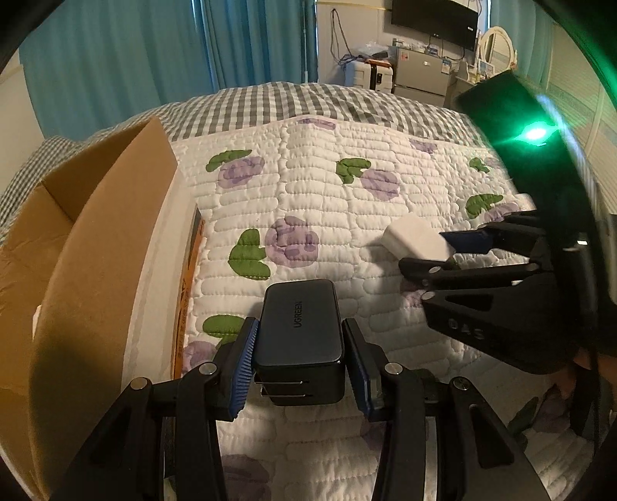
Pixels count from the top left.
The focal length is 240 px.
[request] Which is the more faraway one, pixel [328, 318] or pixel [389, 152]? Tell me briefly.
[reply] In this photo, of pixel [328, 318] and pixel [389, 152], the more distant one is pixel [389, 152].
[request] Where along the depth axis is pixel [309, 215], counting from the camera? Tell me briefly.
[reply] The distance from the camera to pixel [309, 215] is 19.3 centimeters.
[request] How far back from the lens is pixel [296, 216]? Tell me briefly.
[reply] From the viewpoint of this photo, pixel [296, 216] is 19.2 centimeters away.
